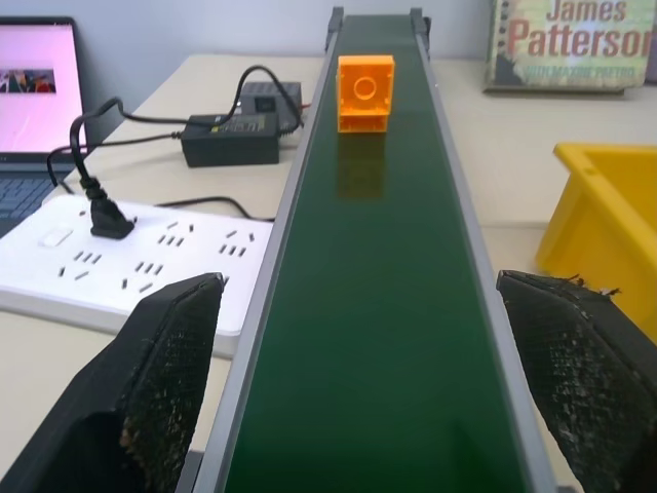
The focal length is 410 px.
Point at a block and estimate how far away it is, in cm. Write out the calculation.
Position in the image: (366, 92)
Endpoints: (365, 55), (365, 133)
Apparent span = 133 - 55 = 78 px
Real span ≈ 4.7 cm
Depth = focal length * real span / apparent span = 410 * 4.7 / 78 = 24.7 cm
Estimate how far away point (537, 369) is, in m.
0.084
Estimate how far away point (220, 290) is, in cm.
10.1
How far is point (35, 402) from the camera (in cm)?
20.1
